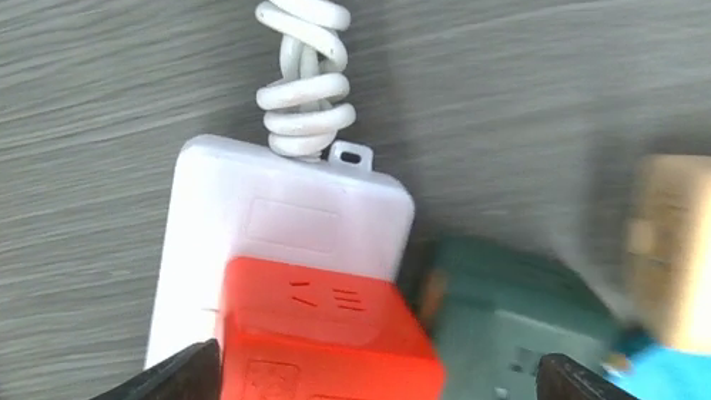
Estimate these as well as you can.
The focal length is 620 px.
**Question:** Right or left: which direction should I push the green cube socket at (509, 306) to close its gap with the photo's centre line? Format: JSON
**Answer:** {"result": "left"}

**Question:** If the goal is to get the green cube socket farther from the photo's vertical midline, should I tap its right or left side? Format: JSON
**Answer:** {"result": "left"}

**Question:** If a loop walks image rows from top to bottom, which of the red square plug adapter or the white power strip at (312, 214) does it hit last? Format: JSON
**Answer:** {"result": "the red square plug adapter"}

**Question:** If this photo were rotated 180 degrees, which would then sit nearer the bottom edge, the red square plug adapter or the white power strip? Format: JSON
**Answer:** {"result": "the white power strip"}

